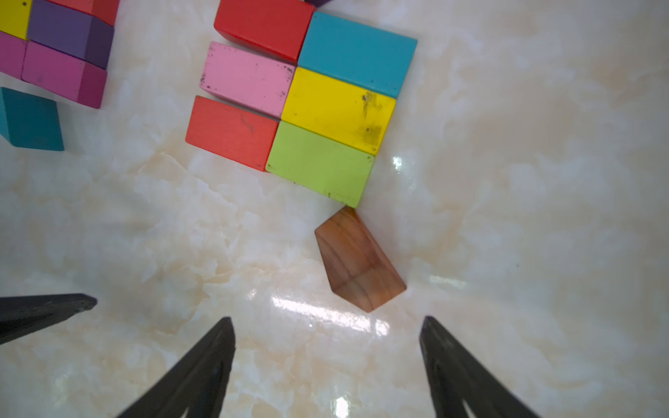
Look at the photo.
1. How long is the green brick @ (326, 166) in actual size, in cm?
I'd guess 5.9 cm.
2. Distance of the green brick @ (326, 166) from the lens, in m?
Its depth is about 0.135 m.
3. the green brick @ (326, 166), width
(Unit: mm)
roughly 29 mm
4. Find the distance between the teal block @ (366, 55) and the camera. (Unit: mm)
127 mm from the camera.
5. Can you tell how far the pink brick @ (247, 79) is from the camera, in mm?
It's 142 mm away.
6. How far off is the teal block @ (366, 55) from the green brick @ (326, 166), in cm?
Around 5.9 cm.
